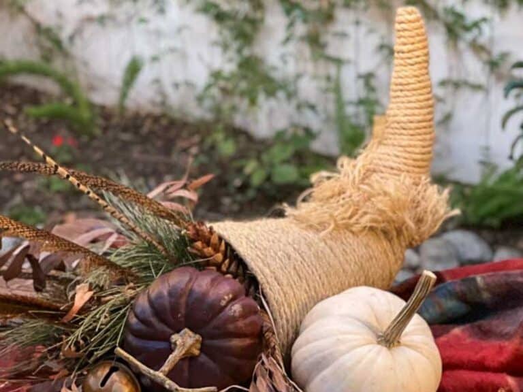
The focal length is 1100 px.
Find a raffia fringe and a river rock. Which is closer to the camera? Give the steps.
Raffia fringe: pixel (373, 204), depth ≈ 87.6 cm
River rock: pixel (469, 246), depth ≈ 163.1 cm
Depths: 87.6 < 163.1
Closer to the camera: raffia fringe
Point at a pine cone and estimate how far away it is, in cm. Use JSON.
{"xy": [218, 254], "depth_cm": 78.8}
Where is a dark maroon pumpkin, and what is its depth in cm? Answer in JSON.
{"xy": [205, 320], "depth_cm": 73.4}
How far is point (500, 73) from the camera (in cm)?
171.0
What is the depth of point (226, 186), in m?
1.977
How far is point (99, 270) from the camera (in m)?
0.787
